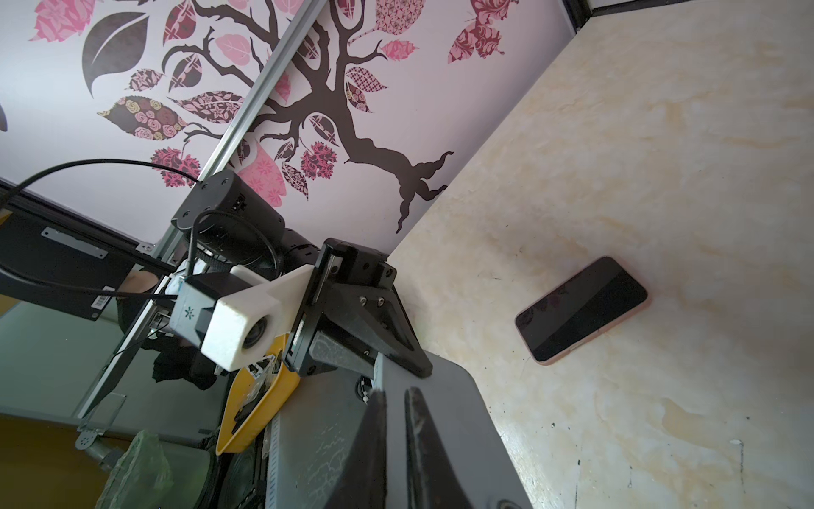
For alignment with the pink-edged handset, is a rightward move of the end effector required?

Yes.

How far in front of the end effector tip, along its axis, is the pink-edged handset in inches?

Approx. 8.7 in.

